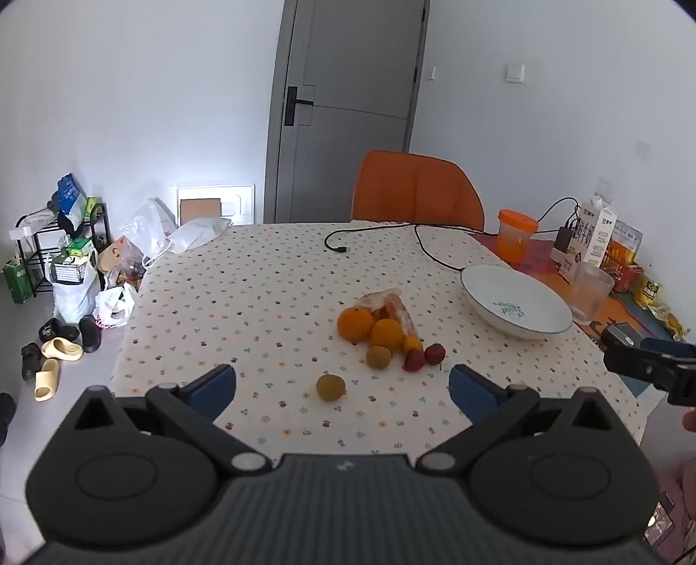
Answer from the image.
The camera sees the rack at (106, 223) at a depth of 153.3 cm.
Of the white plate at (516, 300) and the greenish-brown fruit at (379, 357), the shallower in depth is the greenish-brown fruit.
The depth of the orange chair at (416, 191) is 100.7 cm.
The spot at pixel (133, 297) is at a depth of 133.5 cm.
